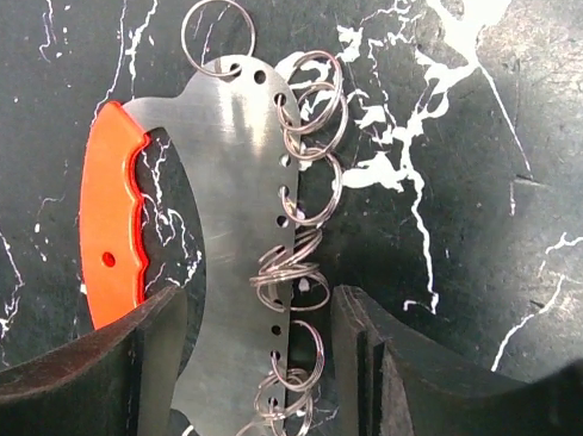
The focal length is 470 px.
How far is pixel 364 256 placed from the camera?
150 millimetres

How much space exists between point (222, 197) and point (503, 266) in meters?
0.09

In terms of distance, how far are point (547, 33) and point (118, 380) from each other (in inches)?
5.02

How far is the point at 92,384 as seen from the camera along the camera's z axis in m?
0.07

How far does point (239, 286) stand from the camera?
0.17 meters

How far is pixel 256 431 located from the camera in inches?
7.11

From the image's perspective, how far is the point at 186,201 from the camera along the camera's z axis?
0.17 m

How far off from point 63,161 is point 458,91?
0.15m

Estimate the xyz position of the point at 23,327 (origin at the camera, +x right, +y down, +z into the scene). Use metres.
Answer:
(-0.127, 0.051, 0.215)

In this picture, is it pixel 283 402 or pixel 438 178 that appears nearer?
pixel 438 178

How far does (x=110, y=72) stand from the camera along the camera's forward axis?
0.17 metres

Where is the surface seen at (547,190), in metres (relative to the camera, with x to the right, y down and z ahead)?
(0.070, -0.008, 0.128)

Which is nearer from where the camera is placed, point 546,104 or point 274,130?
point 546,104

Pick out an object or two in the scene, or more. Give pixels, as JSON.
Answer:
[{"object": "keyring", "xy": [287, 269]}]

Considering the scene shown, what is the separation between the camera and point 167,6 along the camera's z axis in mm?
154

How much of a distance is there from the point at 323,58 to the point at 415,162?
0.134 feet

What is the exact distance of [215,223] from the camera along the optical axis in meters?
0.16

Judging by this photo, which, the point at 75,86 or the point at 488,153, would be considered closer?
the point at 488,153
